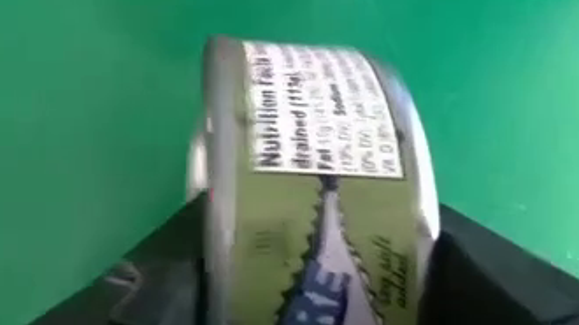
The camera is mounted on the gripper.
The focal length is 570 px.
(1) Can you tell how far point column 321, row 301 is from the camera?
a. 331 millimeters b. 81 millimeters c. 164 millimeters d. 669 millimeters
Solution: b
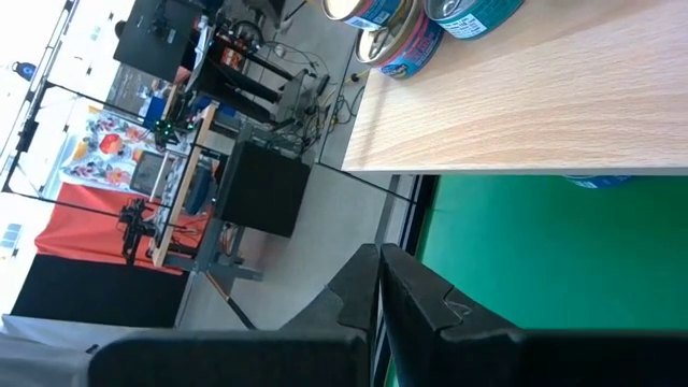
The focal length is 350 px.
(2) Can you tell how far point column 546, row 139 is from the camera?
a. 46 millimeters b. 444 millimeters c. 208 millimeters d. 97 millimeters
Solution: c
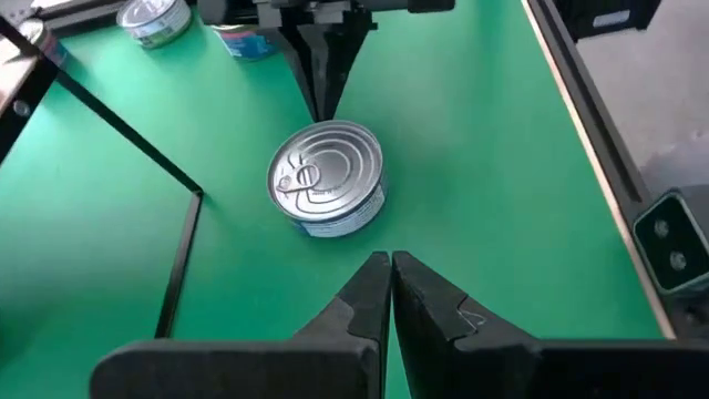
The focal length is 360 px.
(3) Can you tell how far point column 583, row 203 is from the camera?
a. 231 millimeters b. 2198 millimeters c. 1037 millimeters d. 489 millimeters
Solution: a
